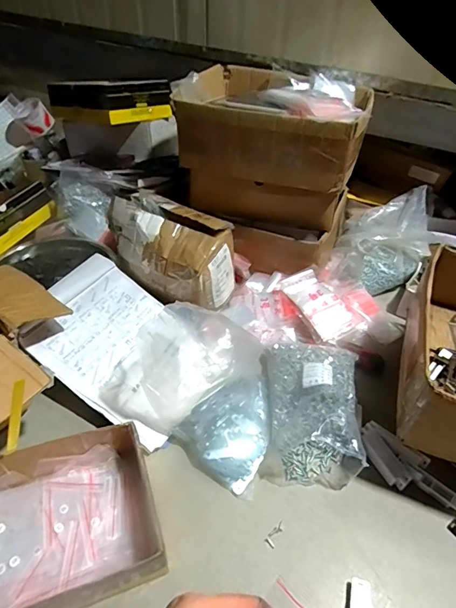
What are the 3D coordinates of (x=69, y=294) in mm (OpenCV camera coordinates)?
(-268, -16, 706)

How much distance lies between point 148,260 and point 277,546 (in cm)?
47.6

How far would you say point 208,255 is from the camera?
699mm

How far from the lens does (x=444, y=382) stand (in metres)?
0.582

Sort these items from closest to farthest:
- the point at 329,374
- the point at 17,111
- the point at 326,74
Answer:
1. the point at 329,374
2. the point at 326,74
3. the point at 17,111

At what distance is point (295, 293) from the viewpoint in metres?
0.787

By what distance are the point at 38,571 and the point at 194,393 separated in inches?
10.75

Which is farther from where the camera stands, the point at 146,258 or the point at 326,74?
the point at 326,74

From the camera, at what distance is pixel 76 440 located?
0.546m

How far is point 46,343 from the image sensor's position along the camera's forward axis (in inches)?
25.69

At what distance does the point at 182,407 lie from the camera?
0.602 meters

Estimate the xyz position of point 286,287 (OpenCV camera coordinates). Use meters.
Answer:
(0.112, -0.031, 0.797)

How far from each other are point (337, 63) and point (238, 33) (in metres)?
0.220

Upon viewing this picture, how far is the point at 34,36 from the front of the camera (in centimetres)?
110.9

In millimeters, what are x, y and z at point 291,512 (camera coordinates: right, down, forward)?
(85, 276, 552)

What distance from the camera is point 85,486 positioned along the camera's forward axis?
1.770 ft

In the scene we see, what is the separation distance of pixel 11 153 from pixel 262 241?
2.650ft

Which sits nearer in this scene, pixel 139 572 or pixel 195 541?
pixel 139 572

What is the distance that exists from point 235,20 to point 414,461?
2.878 ft

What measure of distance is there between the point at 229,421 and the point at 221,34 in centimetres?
78.5

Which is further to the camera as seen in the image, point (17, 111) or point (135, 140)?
point (17, 111)

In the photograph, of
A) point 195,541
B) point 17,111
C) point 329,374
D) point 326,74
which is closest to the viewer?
point 195,541

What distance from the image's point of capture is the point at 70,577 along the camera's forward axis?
1.524 feet
